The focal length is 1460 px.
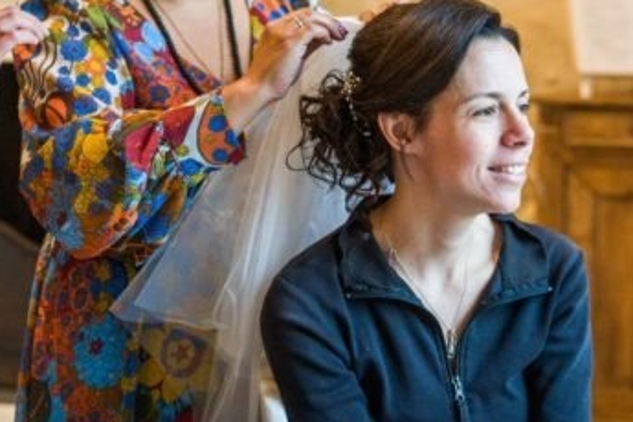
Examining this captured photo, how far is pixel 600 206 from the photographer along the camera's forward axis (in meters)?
3.69

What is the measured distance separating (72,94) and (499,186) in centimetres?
53

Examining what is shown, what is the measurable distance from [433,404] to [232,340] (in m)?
0.27

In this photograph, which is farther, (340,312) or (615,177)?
(615,177)

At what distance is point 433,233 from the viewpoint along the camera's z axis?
1787 mm

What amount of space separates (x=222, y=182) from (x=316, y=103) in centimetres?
16

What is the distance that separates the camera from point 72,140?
1.74 metres

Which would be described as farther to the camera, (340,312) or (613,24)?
(613,24)

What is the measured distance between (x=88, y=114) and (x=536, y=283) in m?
0.57

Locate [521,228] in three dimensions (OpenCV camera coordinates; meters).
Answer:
(0.26, 0.02, 1.82)

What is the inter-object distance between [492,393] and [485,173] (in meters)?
0.26

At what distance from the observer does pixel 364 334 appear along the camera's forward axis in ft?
5.61

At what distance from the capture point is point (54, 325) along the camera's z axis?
185cm

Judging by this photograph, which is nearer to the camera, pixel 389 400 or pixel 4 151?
pixel 389 400

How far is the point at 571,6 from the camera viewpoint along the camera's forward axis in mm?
3983

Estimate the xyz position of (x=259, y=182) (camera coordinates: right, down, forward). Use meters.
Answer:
(-0.07, -0.04, 1.87)

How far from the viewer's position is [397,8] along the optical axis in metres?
1.81

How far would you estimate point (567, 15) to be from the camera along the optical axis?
4.18 metres

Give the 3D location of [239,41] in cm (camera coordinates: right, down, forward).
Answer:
(-10, -22, 192)

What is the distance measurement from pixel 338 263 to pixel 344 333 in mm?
87

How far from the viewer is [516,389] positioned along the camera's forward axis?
1.74m
